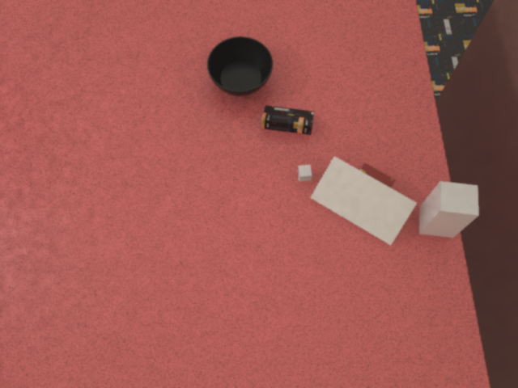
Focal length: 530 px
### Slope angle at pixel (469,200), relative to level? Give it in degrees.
0

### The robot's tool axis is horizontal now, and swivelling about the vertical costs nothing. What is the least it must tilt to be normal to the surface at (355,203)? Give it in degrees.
62

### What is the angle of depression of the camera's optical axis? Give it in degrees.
68

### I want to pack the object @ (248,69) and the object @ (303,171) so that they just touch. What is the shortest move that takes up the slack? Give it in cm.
16.6

